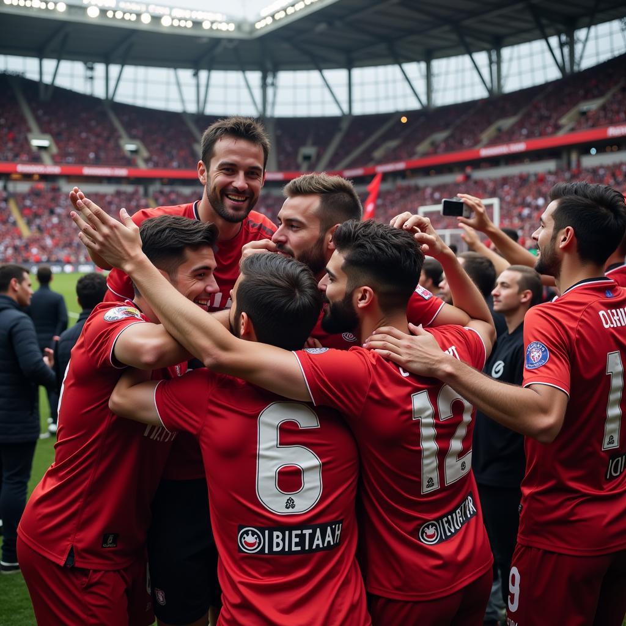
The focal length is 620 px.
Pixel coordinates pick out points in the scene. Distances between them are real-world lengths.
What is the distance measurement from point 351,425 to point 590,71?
4205 cm

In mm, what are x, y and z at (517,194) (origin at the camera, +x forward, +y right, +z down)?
(35125, 11500, -6653)

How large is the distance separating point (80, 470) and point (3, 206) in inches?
1648

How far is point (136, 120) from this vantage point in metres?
49.4

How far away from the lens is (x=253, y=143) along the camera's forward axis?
3660 millimetres

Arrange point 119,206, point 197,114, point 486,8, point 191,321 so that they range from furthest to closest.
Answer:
point 197,114 > point 119,206 > point 486,8 > point 191,321

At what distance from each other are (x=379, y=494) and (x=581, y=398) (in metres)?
1.18

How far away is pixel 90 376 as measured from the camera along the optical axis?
275 cm

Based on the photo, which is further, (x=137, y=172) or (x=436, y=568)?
(x=137, y=172)

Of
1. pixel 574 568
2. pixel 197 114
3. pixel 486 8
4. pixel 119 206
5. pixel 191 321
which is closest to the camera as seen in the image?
pixel 191 321

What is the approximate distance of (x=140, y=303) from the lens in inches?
115

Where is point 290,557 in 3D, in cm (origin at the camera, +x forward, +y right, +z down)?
(221, -8, 87)

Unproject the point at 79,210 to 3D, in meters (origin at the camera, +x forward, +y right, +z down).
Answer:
(2.56, -0.95, -0.42)

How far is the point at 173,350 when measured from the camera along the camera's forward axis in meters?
2.45

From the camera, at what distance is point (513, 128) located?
38.7 meters

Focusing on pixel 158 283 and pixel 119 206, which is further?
pixel 119 206

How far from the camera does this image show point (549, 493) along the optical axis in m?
3.08

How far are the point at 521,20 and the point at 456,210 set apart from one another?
37.4 metres

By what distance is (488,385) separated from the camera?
2.54 metres

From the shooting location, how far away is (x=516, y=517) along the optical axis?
4344 mm

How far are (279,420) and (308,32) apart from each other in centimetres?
4133

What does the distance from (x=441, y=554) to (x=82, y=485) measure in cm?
159
